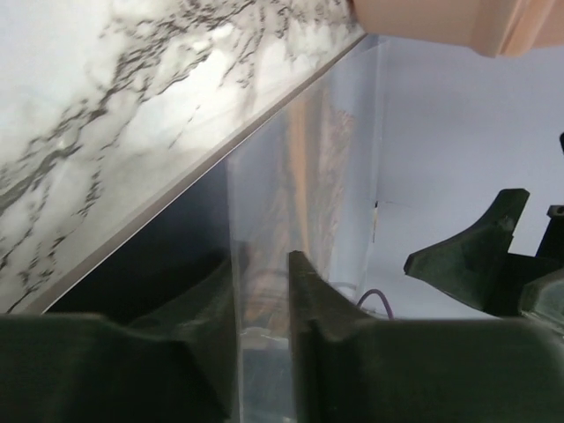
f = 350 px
Q: quick check: the surface at (264,299) or the surface at (221,327) closer to cam?
[A] the surface at (221,327) [B] the surface at (264,299)
A: A
Q: quick check: the surface at (389,218) or the surface at (91,259) closer to cam?
[A] the surface at (91,259) [B] the surface at (389,218)
A: A
Q: quick check: the surface at (122,48) or the surface at (315,91) closer to cam?
[A] the surface at (122,48) [B] the surface at (315,91)
A: A
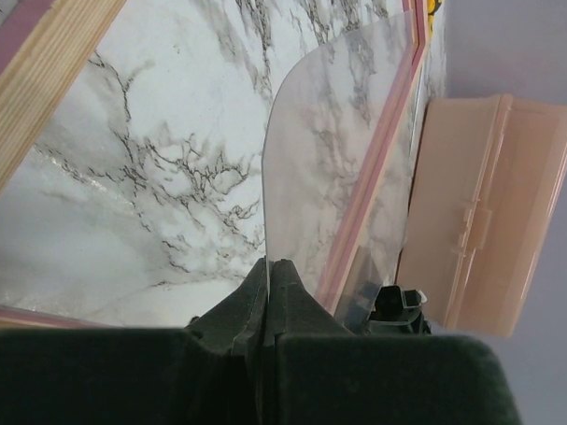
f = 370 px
Q: quick check: the surface at (101,152) or the surface at (12,53) closer to cam?
[A] the surface at (12,53) [B] the surface at (101,152)
A: A
Q: quick check: the surface at (518,167) or the surface at (9,200) closer to cam?
[A] the surface at (9,200) [B] the surface at (518,167)
A: A
Q: quick check: the surface at (140,27) or the surface at (487,203) closer to cam?
[A] the surface at (140,27) [B] the surface at (487,203)
A: A
